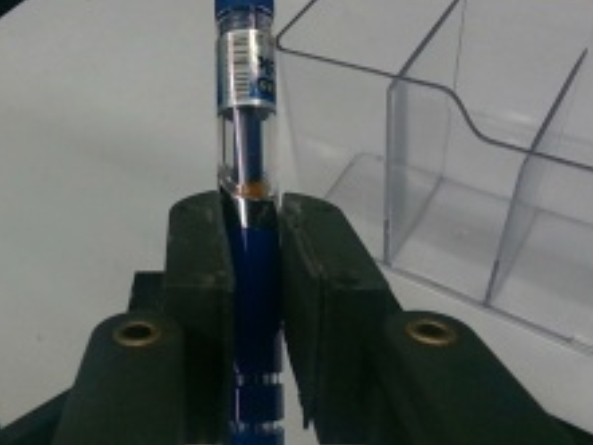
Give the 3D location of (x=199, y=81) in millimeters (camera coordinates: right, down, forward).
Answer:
(-60, -86, 352)

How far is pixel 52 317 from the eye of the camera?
253 mm

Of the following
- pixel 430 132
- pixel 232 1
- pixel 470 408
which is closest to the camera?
pixel 470 408

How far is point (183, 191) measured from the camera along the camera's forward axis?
295 millimetres

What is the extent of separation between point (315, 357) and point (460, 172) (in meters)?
0.124

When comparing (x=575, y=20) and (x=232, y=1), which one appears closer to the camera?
(x=232, y=1)

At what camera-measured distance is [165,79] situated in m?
0.358

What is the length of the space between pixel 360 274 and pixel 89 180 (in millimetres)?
258

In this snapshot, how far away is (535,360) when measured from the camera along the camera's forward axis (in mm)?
225

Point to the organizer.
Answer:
[546, 156]

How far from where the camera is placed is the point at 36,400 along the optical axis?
0.747ft

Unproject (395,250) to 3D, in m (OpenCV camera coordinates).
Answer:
(0.038, 0.011, 0.242)

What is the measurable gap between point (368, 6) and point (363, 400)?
0.183 meters

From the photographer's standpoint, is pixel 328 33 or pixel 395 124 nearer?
pixel 395 124

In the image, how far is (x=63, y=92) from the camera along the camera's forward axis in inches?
14.23

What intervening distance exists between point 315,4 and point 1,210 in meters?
0.204

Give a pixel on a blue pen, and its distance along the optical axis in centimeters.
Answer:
[245,76], 9.2 centimeters

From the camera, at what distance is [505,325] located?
0.771ft

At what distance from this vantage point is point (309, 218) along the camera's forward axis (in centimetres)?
9.5
